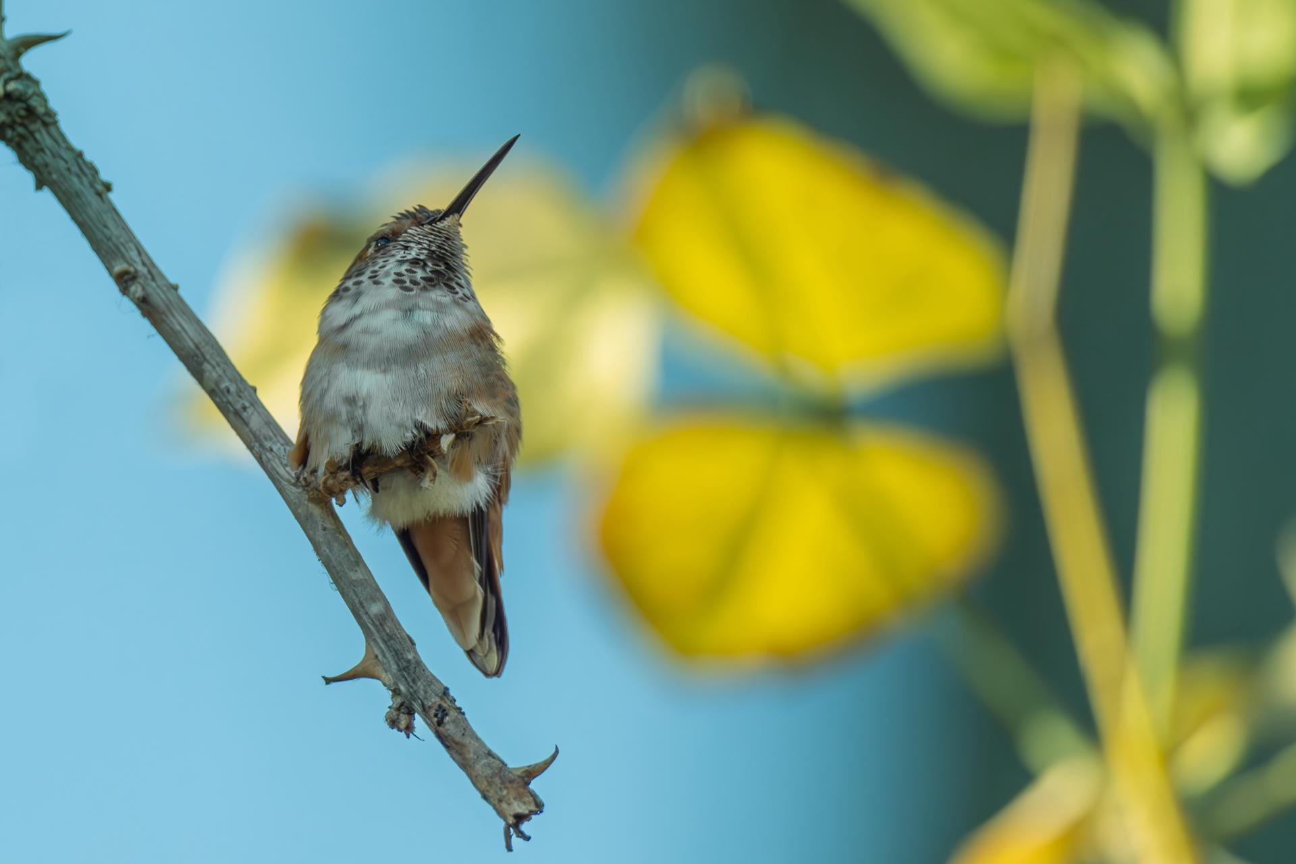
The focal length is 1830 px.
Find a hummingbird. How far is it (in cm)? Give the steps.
Pixel: (414, 395)
Edges: (390, 221), (487, 675)
Size in the image = √((487 - 390)² + (675 - 221)²) = 464 px
True size ≈ 6.7 cm
Depth = focal length × true size / size in the image = 1830 × 6.7 / 464 = 26.4 cm
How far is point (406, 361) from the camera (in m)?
0.259
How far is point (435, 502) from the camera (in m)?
0.265
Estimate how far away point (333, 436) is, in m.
0.247
